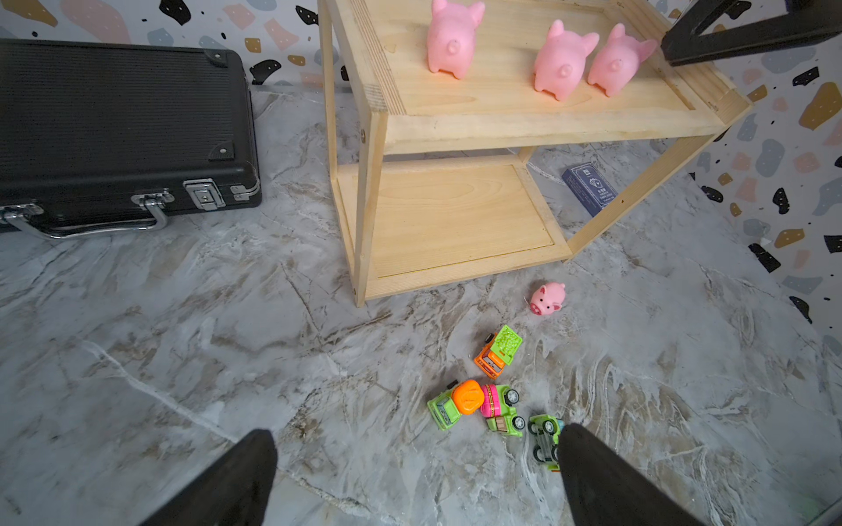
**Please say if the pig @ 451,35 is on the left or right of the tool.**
Right

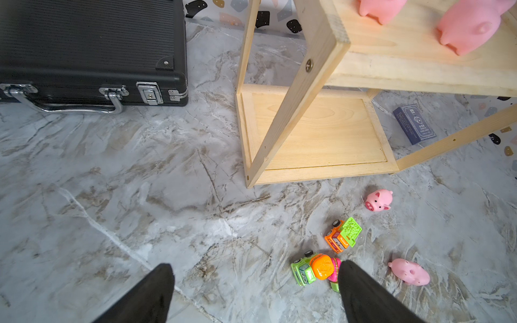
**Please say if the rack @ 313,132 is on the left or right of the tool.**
Right

